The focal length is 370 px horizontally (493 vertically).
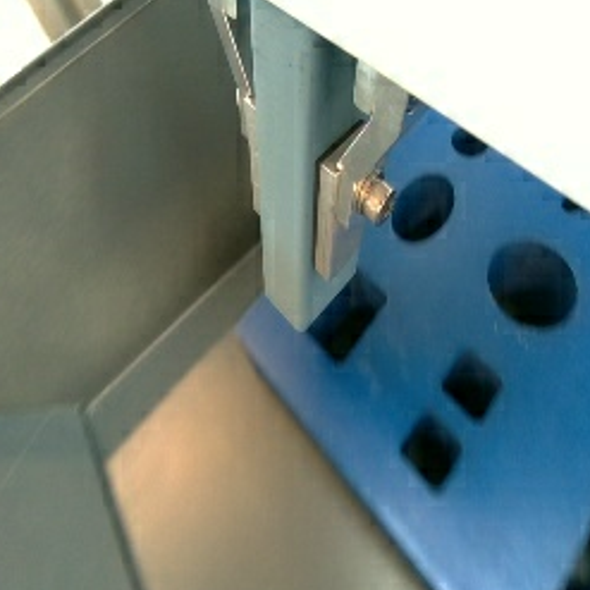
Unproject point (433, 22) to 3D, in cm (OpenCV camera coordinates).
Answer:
(2.2, -3.3, 5.9)

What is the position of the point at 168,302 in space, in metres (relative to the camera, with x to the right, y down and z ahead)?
(-0.094, 0.004, 0.275)

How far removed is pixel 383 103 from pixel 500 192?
6.51 inches

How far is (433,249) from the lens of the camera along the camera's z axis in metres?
0.216

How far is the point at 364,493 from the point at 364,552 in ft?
0.174

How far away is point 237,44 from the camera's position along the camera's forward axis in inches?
4.24

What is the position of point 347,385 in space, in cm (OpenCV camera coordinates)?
(2.7, 3.5, 19.4)

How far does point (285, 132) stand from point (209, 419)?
187mm

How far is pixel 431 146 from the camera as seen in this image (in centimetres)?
24.4

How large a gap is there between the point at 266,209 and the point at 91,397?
21.3cm

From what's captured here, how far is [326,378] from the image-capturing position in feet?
0.649

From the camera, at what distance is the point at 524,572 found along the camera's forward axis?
0.504 feet

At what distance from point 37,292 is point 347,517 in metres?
0.213

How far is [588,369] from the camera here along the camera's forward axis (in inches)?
7.04

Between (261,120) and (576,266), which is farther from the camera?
(576,266)

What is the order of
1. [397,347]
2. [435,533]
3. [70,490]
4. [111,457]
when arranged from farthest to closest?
[111,457], [70,490], [397,347], [435,533]

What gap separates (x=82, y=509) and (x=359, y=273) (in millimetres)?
202

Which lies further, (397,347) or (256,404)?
(256,404)

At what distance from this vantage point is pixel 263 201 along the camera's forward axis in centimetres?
12.6

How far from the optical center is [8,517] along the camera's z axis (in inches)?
8.04

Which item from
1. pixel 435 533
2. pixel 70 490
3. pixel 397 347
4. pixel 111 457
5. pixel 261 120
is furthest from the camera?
pixel 111 457

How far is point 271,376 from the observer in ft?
0.667

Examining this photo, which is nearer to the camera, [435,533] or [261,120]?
[261,120]
